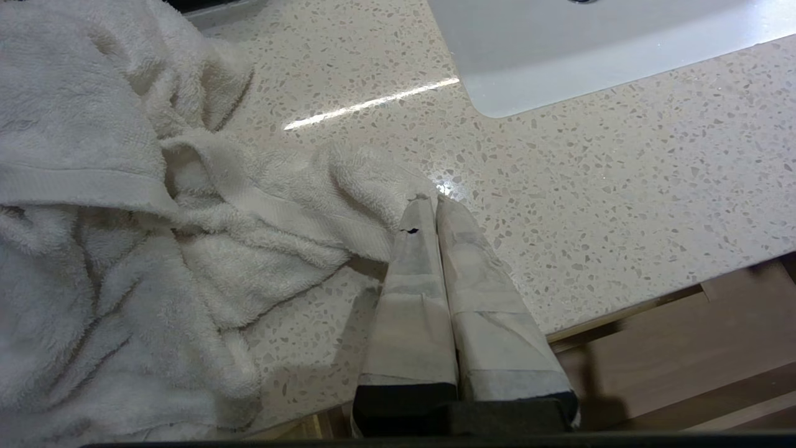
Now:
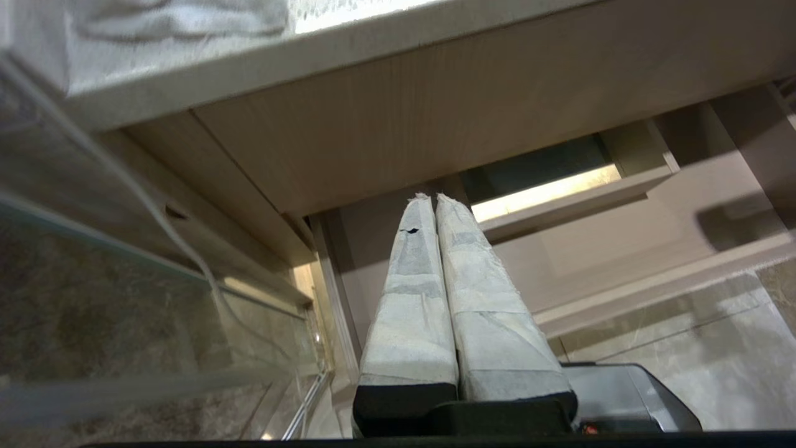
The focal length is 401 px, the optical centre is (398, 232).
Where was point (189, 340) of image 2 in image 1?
out of view
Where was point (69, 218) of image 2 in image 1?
out of view
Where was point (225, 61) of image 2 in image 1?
out of view
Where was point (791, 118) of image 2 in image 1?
out of view
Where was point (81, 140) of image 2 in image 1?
out of view
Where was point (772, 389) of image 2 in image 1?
out of view
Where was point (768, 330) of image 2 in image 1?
out of view
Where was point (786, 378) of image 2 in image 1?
out of view
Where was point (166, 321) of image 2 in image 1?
out of view
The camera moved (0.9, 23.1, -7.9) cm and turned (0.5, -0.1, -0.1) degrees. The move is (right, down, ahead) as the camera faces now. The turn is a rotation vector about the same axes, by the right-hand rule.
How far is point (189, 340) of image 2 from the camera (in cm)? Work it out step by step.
In image 1: out of view, so can't triangulate
Depth ≈ 42.4 cm
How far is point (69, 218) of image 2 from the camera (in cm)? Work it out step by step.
In image 1: out of view, so can't triangulate
Depth ≈ 30.1 cm
